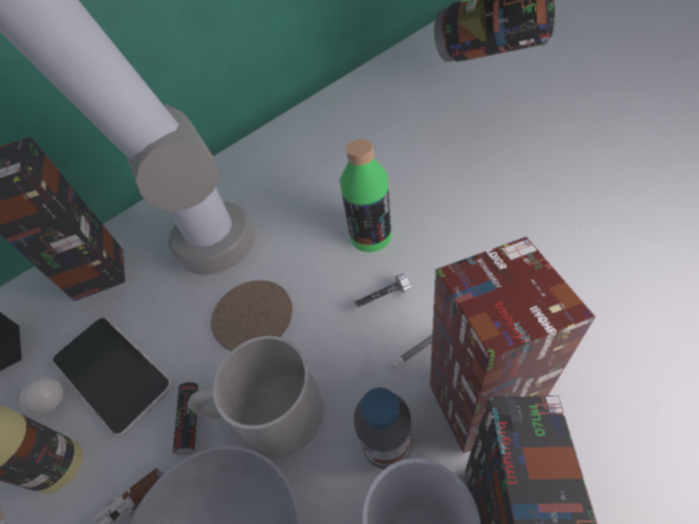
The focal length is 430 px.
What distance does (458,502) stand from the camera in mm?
322

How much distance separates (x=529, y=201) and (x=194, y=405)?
1.619 ft

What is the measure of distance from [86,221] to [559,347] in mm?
555

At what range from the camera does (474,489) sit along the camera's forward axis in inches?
14.07

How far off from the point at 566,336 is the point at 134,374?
0.456 metres

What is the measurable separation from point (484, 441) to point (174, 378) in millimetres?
361

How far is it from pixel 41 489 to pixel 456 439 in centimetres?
40.8

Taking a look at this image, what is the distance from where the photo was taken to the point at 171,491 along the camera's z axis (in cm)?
39.6

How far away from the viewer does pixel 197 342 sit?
52.7 centimetres

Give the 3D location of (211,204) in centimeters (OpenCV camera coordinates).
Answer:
(-17.4, -7.3, 54.3)

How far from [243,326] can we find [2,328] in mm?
304

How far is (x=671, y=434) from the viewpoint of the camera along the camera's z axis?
404mm

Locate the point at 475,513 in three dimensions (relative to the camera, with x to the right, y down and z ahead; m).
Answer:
(0.084, 0.168, 0.294)

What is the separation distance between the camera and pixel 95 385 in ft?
1.636

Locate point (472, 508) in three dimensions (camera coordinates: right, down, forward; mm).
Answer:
(83, 166, 296)

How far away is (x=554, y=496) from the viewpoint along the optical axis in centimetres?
23.2

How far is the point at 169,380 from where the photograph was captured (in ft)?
1.613

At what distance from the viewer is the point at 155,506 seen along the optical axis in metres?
0.386
